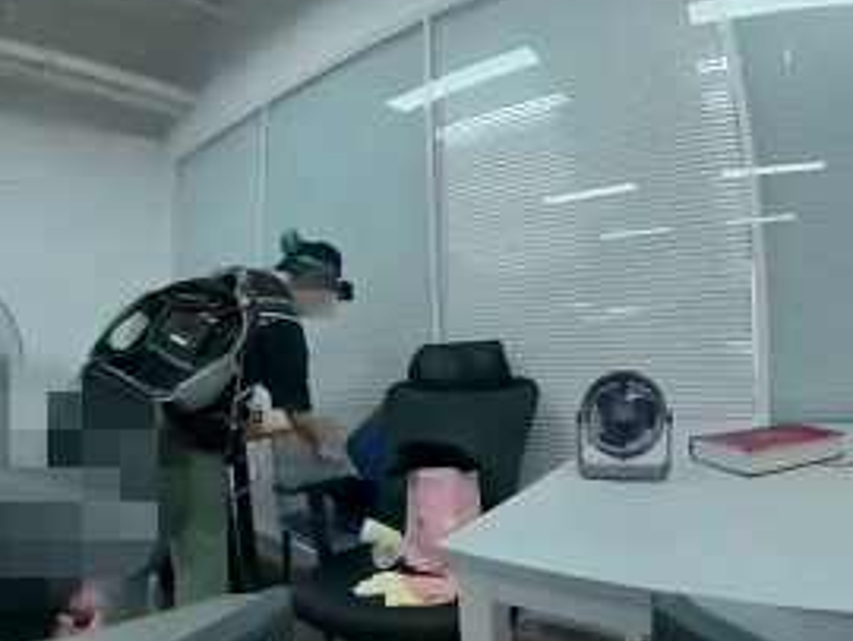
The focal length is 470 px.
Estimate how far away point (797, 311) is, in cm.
117.3
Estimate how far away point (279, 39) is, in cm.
234.6
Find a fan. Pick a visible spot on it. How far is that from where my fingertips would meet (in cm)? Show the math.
Where the fingertips would meet: pixel (424, 590), depth ≈ 10.7 cm
Fan: pixel (620, 424), depth ≈ 82.8 cm
Forward = object depth − fingertip depth = 82.8 − 10.7 = 72.1 cm
Right of the fingertips ≈ 30.7 cm
Down from the fingertips ≈ 5.1 cm
Distance = √(forward² + right² + down²) = √(72.1² + 30.7² + 5.1²) = 78.5 cm
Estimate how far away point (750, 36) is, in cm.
116.0
